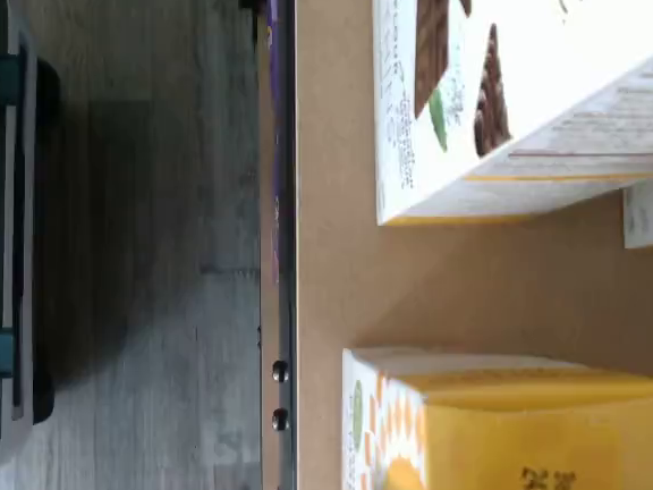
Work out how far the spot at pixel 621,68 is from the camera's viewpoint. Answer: Approx. 87 millimeters.
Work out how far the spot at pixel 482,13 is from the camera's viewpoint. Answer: Approx. 131 millimeters.
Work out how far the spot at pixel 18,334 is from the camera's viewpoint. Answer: Approx. 630 millimeters.
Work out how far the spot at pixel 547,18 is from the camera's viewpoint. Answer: Approx. 104 millimeters.
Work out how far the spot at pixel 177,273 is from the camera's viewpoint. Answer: Approx. 956 millimeters.
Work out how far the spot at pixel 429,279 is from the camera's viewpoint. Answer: Approx. 251 millimeters.
